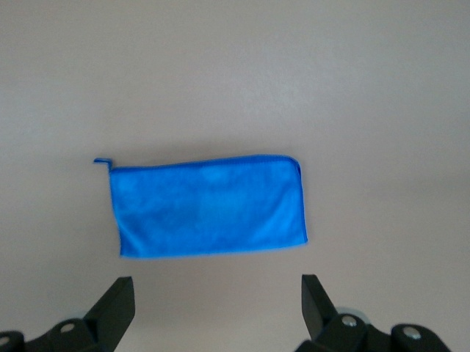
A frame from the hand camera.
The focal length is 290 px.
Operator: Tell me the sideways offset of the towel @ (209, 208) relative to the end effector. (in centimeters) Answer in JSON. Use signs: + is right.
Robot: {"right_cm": -2.9}
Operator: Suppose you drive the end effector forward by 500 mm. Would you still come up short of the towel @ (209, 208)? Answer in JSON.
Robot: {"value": false}
